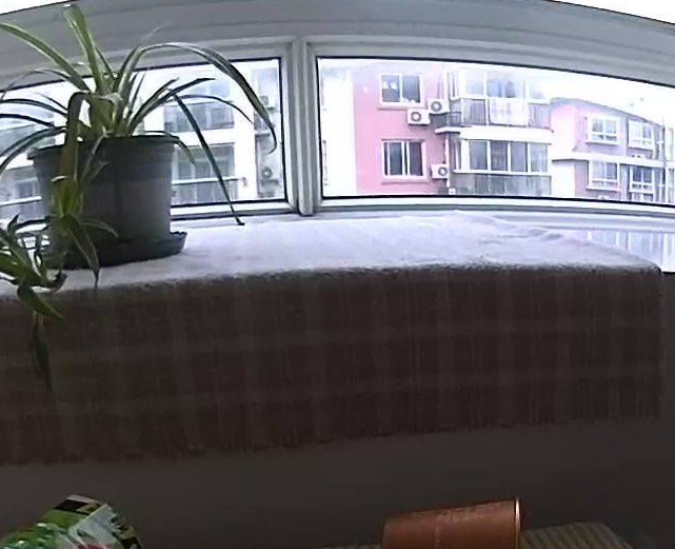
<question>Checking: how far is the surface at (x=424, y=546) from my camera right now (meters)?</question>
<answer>0.353 meters.</answer>
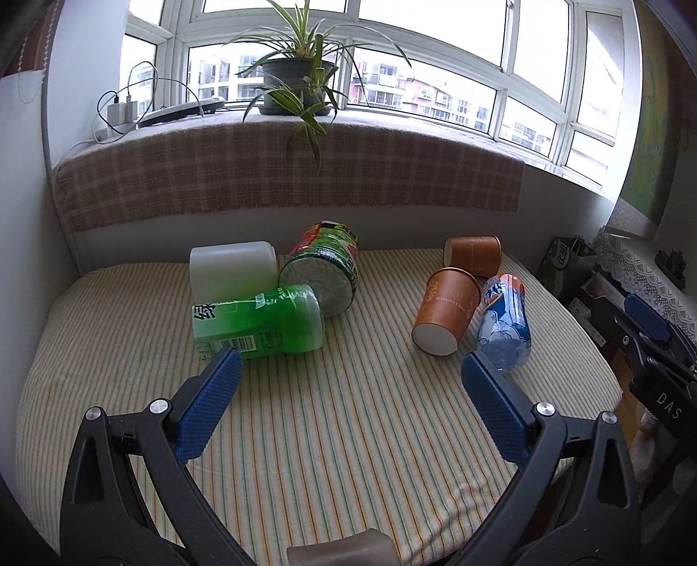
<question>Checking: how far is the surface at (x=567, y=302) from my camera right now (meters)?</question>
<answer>0.594 meters.</answer>
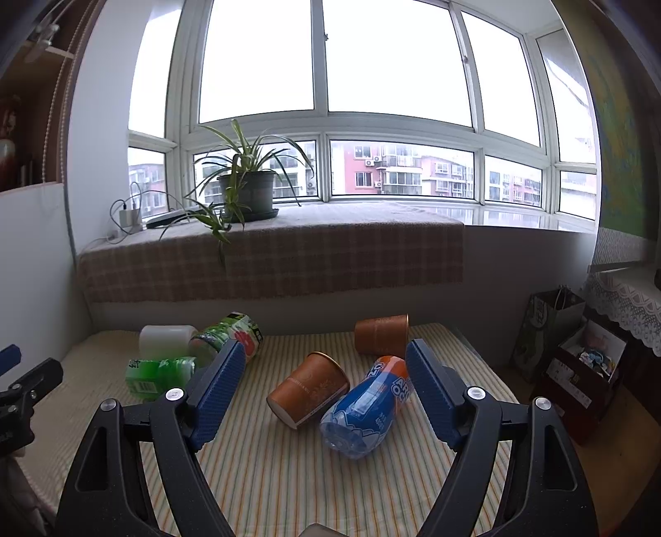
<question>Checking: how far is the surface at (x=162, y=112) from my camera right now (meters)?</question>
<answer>0.826 meters.</answer>
